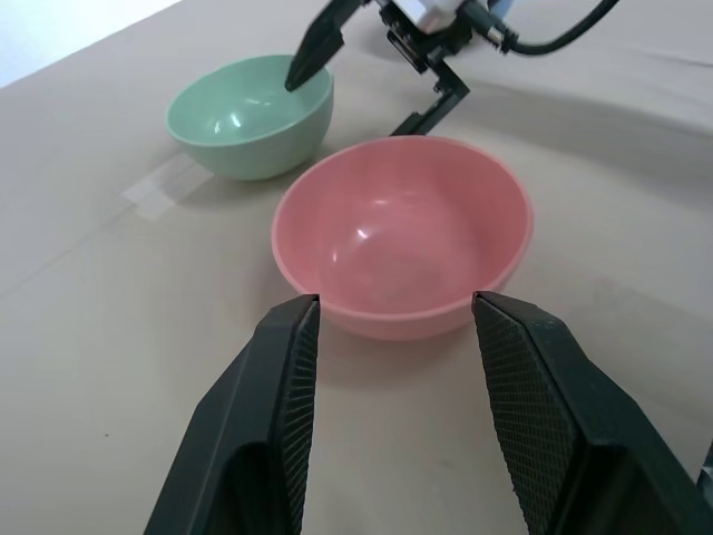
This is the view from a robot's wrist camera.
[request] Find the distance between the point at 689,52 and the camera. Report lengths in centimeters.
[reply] The point at 689,52 sits about 38.0cm away.
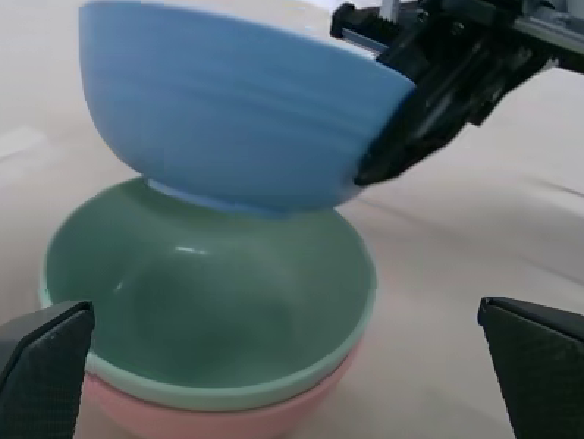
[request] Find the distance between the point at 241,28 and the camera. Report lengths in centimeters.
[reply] The point at 241,28 sits about 16.4cm away.
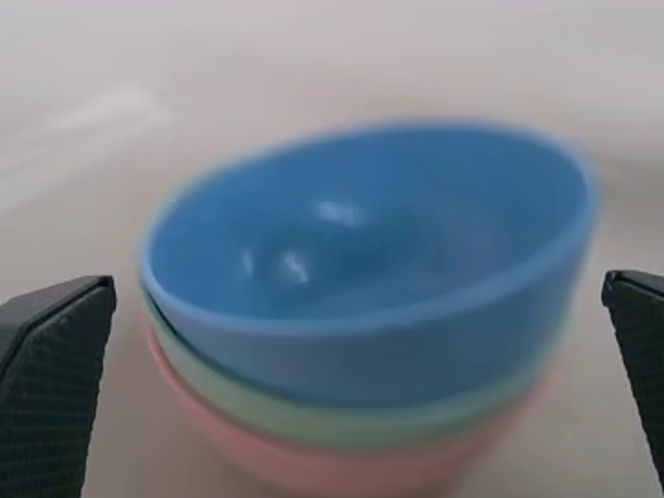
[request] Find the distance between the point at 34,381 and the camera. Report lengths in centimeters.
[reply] The point at 34,381 sits about 7.3cm away.
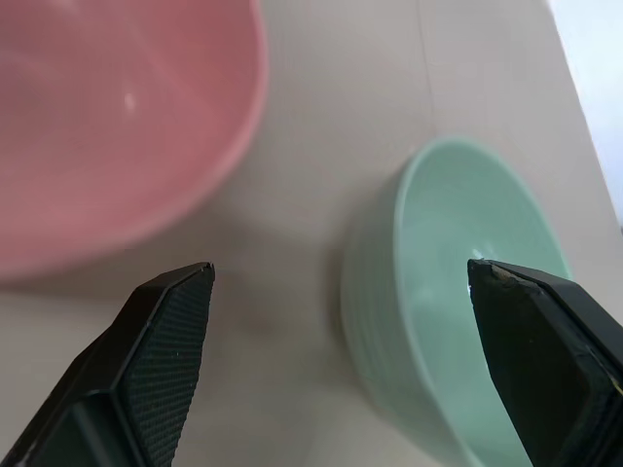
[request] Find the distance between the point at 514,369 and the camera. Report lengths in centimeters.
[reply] The point at 514,369 sits about 7.8cm away.
